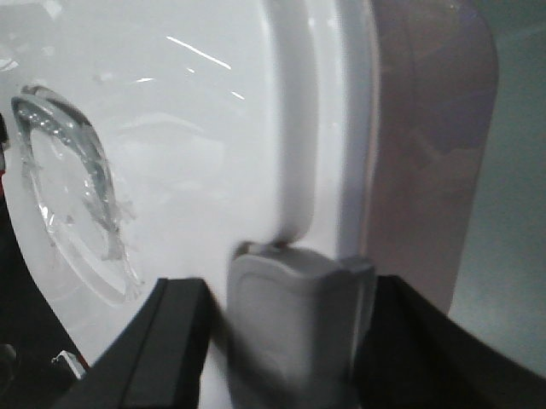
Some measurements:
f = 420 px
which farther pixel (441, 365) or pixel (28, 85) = pixel (28, 85)
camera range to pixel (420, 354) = 3.3 inches
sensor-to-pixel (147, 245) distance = 5.2 inches
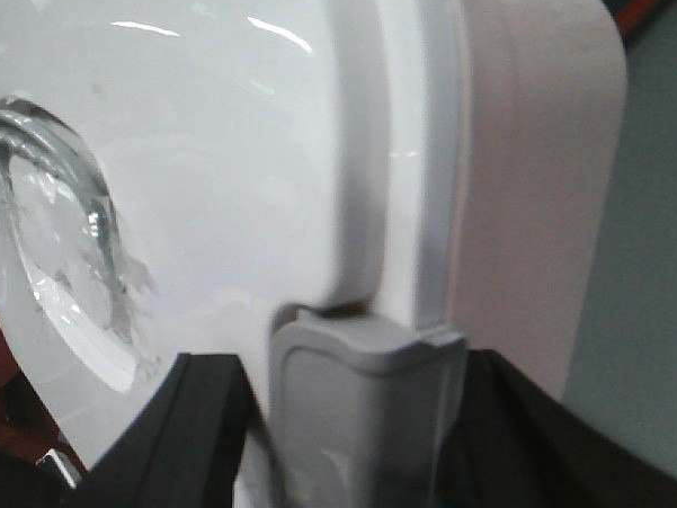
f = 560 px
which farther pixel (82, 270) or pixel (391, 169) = pixel (82, 270)
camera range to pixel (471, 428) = 3.4 inches
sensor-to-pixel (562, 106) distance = 3.7 inches
